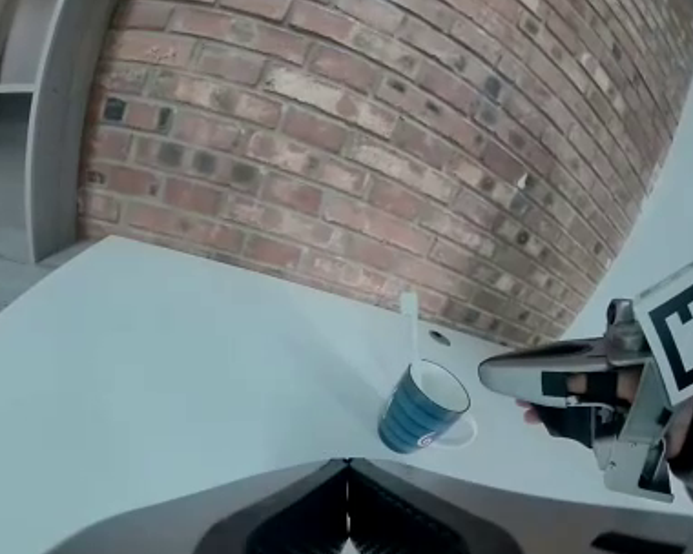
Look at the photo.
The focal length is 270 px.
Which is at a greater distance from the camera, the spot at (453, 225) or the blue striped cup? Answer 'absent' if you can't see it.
spot at (453, 225)
